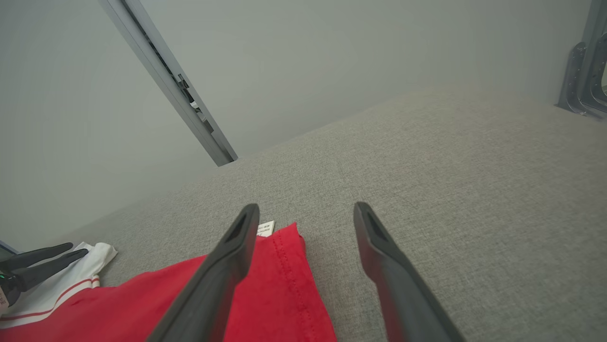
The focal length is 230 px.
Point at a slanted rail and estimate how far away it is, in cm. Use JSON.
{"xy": [175, 90], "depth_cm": 57.6}
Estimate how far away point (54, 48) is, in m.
0.496
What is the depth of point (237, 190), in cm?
30.1
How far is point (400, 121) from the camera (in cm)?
30.0
